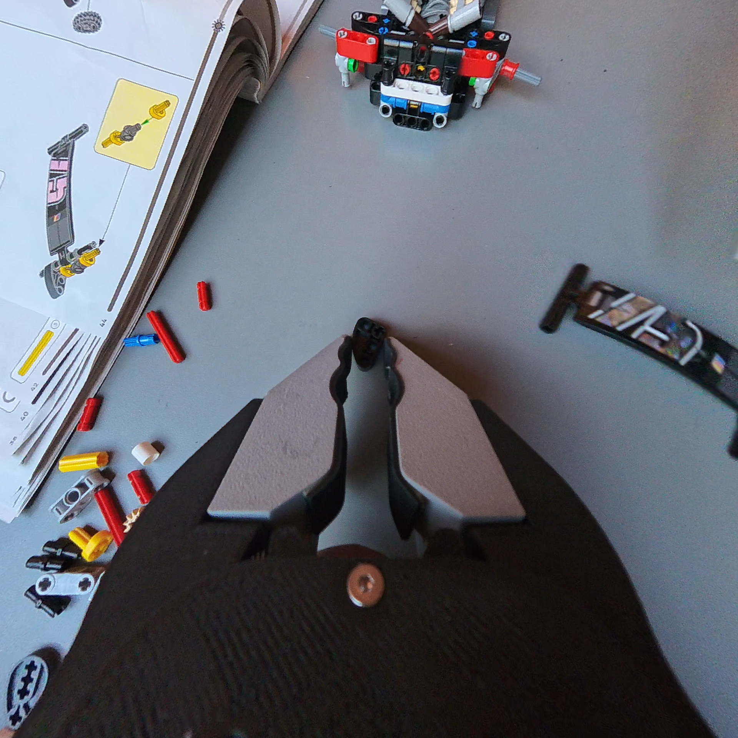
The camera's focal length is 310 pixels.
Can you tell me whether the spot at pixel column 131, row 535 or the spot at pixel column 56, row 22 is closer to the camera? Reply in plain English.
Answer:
Between the spot at pixel column 131, row 535 and the spot at pixel column 56, row 22, the one that comes first in depth is the spot at pixel column 131, row 535.
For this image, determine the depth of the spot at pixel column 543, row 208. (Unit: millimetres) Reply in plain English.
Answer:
The distance between the lens and the spot at pixel column 543, row 208 is 172 millimeters.
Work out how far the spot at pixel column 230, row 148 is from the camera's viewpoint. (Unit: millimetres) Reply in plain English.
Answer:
The depth of the spot at pixel column 230, row 148 is 184 millimeters.
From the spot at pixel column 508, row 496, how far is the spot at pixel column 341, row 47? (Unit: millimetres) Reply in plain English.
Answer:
The direct distance between the spot at pixel column 508, row 496 and the spot at pixel column 341, row 47 works out to 233 millimeters.
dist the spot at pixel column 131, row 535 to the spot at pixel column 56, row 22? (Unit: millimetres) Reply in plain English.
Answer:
The Euclidean distance from the spot at pixel column 131, row 535 to the spot at pixel column 56, row 22 measures 253 millimeters.
